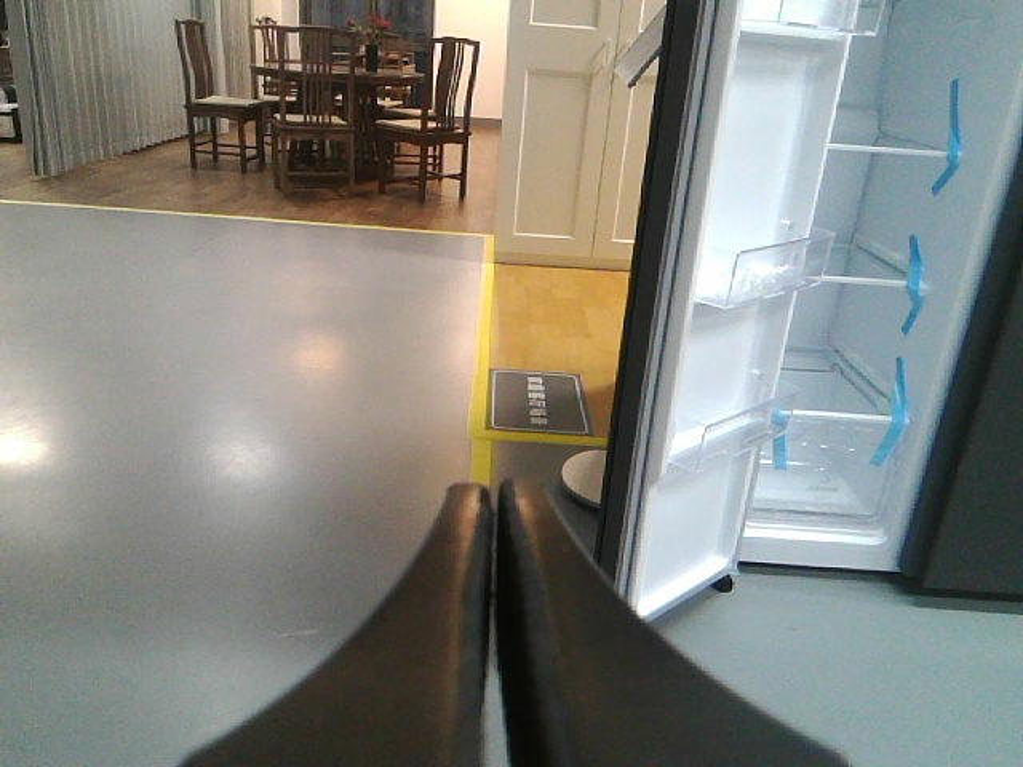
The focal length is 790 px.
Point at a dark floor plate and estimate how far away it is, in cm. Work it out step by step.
Position in the image: (541, 401)
Edges: (488, 399), (585, 405)
Apparent span = √((585 − 488)² + (405 − 399)²) = 97 px
Actual span ≈ 29.1 cm
Distance = focal length × actual span / apparent span = 790 × 29.1 / 97 = 237.0 cm
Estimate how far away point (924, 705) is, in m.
1.329
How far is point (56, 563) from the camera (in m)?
1.544
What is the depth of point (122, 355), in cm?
251.1
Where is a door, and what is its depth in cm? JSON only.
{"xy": [704, 400], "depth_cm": 128.0}
